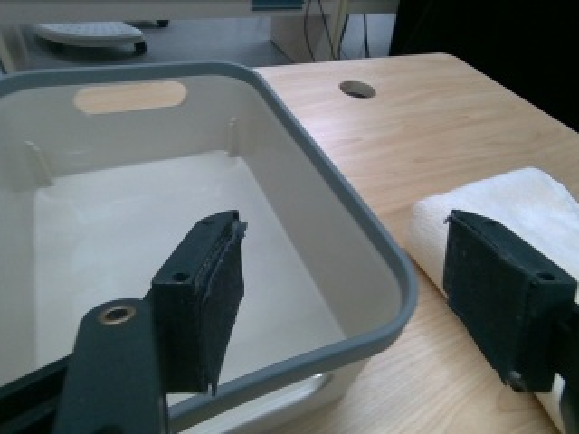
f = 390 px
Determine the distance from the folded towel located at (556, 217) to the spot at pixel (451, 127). 20.2 centimeters
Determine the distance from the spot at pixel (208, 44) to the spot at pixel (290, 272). 187.3 centimeters
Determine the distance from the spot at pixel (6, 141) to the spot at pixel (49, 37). 170.3 centimeters
